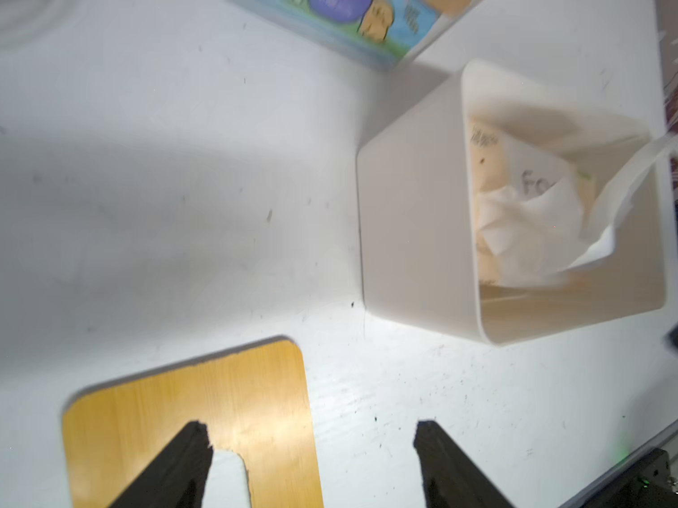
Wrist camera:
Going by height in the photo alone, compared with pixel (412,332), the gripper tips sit lower.
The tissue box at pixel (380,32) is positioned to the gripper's right.
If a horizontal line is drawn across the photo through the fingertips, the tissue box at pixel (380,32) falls above it.
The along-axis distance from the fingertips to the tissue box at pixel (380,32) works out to 19 centimeters.
